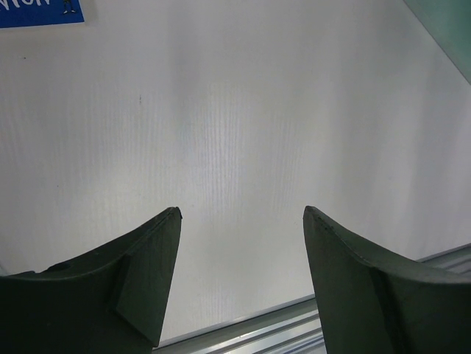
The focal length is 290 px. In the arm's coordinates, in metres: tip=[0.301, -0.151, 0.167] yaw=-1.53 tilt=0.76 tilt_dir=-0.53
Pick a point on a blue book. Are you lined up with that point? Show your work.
Blue book: at (54, 16)
Spot straight below the gripper: (171, 162)
Gap right in the picture ≈ -0.079 m
Gap up in the picture ≈ 0.114 m
Picture right, in the arm's axes = (cos(yaw), sin(yaw)) = (cos(-1.53), sin(-1.53)) = (0.041, -0.999)
Picture up, in the arm's axes = (-sin(yaw), cos(yaw)) = (0.999, 0.041)
Move = gap right × picture right + gap up × picture up = -0.079 × (0.041, -0.999) + 0.114 × (0.999, 0.041) = (0.111, 0.084) m
Goal = tip + move = (0.301, -0.151) + (0.111, 0.084) = (0.412, -0.067) m
Length of the move = √(0.111² + 0.084²) = 0.139 m
Lined up (within 0.02 m)? 0.139 ≥ 0.02, so no
